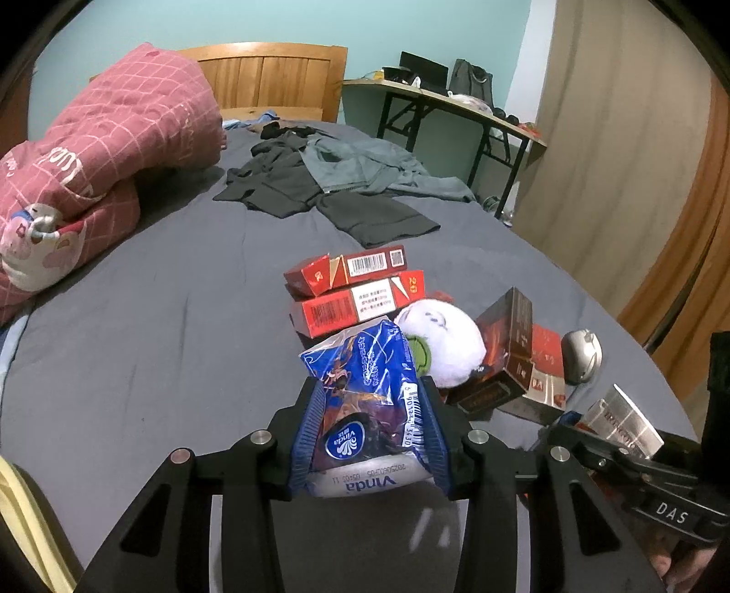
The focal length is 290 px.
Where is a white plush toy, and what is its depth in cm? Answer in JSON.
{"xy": [443, 341], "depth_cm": 16.8}
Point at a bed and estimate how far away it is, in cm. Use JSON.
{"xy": [159, 319], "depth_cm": 21.6}
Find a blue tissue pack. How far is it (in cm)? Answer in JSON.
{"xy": [365, 401], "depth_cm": 11.0}
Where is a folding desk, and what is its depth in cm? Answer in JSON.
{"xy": [437, 100], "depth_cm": 112.7}
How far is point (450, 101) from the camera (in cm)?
109.1
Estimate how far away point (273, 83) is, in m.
1.121
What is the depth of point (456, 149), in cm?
199.2
